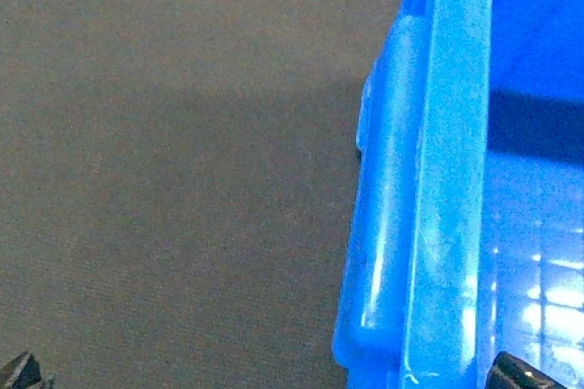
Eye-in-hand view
How far forward is the blue crate, measured from the fingertips along where the gripper points in m?
0.031 metres
Must the jaws be moved left so they line up with the blue crate?
No
I'd like to know the vertical offset, gripper frame, from my fingers' line to the blue crate. Answer in m.
0.021 metres up
